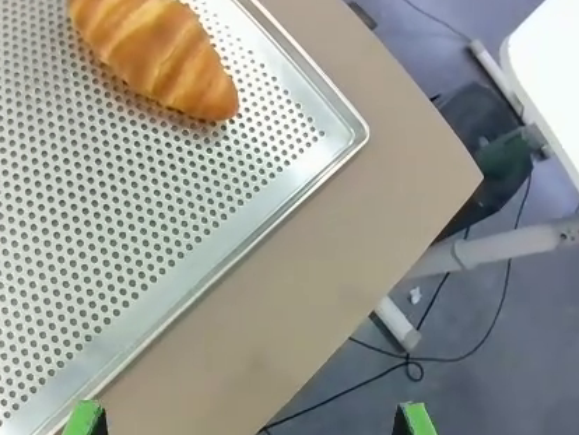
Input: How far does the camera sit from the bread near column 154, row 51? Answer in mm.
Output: 307 millimeters
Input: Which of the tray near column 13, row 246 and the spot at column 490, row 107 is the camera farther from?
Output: the spot at column 490, row 107
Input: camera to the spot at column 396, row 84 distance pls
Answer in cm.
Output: 42.9 centimeters
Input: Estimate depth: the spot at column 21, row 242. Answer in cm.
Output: 29.2 centimeters
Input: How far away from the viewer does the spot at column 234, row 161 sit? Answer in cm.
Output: 35.7 centimeters
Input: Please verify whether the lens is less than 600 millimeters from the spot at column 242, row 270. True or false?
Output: true
